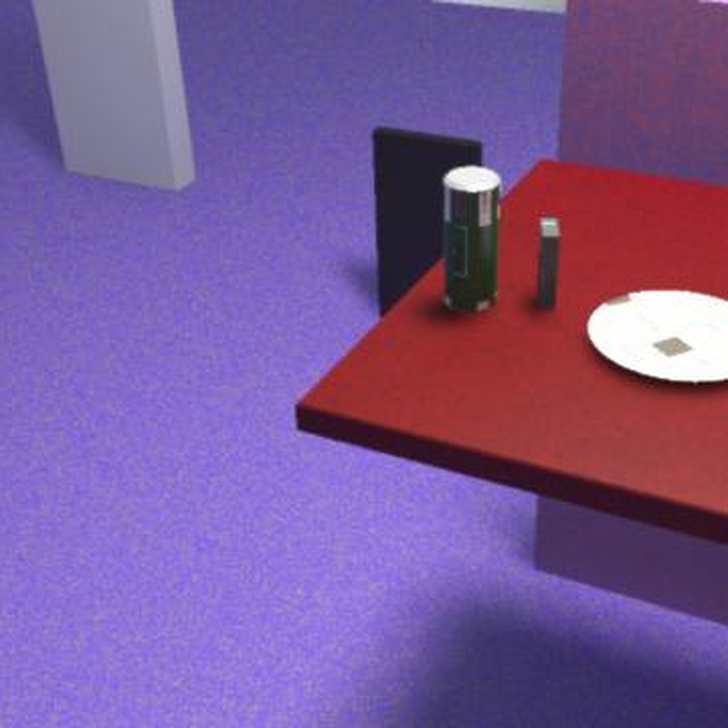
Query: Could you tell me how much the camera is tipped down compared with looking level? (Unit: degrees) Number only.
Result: 31
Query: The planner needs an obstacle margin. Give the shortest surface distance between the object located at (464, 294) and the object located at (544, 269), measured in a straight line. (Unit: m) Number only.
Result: 0.041
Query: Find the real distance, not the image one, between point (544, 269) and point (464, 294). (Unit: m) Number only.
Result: 0.081
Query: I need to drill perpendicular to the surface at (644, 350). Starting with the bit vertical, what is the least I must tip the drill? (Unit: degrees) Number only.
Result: 0
